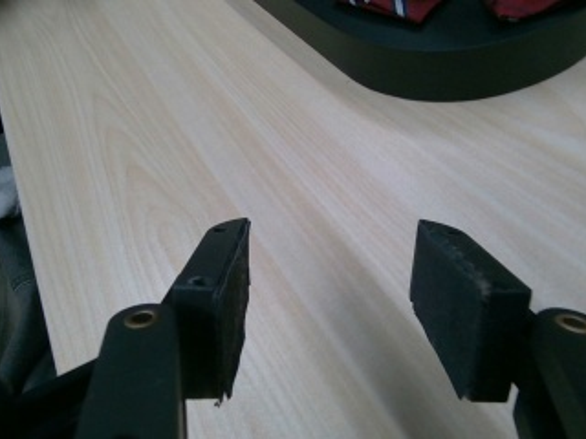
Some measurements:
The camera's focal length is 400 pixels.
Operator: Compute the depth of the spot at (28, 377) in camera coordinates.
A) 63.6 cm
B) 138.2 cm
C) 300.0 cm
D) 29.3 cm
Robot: D
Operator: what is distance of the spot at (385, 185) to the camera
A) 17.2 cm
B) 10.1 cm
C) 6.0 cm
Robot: A
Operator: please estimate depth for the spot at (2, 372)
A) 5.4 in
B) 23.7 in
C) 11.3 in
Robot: C
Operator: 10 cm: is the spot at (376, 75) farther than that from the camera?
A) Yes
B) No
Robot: A
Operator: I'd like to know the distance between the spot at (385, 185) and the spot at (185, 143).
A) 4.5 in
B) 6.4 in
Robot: A
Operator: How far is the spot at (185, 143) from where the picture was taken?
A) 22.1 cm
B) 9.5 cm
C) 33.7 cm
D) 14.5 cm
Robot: A
